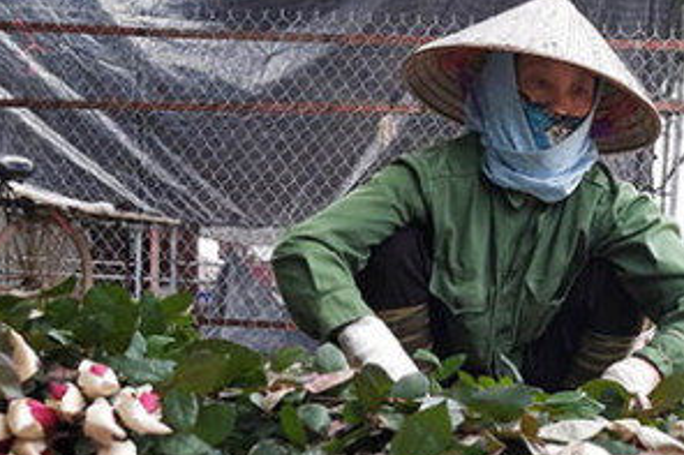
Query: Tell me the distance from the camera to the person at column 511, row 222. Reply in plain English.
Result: The depth is 2.36 m.
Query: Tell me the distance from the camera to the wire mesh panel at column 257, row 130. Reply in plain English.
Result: I'd estimate 4.45 m.
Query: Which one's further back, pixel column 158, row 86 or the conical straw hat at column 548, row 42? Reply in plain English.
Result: Pixel column 158, row 86 is the more distant one.
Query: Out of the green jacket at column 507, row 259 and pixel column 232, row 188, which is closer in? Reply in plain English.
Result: It's the green jacket at column 507, row 259.
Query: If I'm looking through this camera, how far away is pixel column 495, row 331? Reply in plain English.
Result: Its depth is about 2.43 m.
